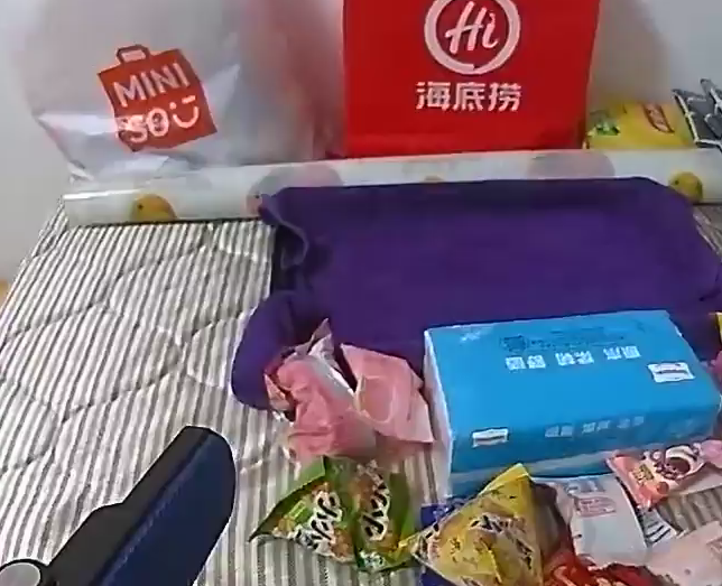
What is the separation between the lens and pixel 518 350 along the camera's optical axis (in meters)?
0.376

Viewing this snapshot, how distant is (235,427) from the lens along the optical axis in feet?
1.379

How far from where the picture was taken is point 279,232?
1.745 ft

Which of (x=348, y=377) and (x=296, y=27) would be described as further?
(x=296, y=27)

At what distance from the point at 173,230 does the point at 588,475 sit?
0.409m

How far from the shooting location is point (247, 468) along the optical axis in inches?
15.51

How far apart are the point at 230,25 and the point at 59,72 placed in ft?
0.536

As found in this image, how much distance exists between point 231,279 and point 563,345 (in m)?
0.276

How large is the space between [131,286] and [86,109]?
0.170 metres

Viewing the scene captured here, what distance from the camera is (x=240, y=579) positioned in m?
0.334

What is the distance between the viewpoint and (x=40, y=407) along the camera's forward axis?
17.13 inches

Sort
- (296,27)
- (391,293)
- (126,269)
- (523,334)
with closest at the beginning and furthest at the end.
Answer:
(523,334), (391,293), (126,269), (296,27)

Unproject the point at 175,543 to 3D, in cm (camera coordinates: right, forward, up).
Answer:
(-2.8, 9.4, -3.6)

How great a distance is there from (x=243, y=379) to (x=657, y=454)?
0.248 m

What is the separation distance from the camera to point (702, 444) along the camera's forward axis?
1.148 ft

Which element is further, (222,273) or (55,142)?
(55,142)

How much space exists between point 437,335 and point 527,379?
61mm

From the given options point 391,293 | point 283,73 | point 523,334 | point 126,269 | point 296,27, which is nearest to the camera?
point 523,334

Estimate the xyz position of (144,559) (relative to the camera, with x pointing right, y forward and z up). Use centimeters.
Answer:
(-3.1, 8.5, -3.5)

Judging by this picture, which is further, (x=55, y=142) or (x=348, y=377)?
(x=55, y=142)

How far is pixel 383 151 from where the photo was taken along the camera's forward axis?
643mm

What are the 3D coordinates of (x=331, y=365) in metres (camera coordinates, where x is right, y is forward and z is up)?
(-0.017, 0.383, -0.040)

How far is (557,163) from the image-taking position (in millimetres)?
596
